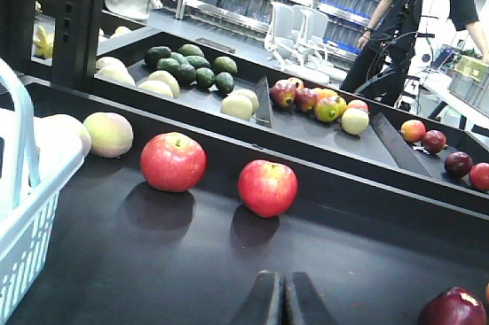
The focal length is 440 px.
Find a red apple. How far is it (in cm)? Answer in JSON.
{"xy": [172, 159], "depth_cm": 66.0}
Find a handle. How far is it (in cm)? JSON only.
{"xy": [20, 144], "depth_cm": 28.9}
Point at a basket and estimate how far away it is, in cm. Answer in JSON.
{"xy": [36, 171], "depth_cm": 33.1}
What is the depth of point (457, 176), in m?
1.276
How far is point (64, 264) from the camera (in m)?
0.492
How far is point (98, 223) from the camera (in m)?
0.576
